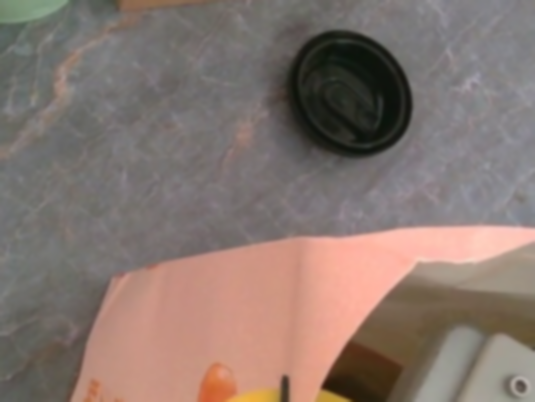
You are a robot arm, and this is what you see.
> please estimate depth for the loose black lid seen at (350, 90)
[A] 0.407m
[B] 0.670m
A
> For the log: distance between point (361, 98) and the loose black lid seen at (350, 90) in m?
0.010m
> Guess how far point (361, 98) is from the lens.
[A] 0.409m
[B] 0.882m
A
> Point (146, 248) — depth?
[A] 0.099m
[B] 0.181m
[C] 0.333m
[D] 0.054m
C
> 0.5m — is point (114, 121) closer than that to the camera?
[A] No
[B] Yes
B
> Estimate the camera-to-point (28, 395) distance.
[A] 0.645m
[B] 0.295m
B
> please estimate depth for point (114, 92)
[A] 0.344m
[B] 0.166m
A
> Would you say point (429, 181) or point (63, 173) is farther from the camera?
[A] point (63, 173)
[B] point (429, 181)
B
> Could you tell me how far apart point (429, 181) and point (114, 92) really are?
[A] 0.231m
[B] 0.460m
A
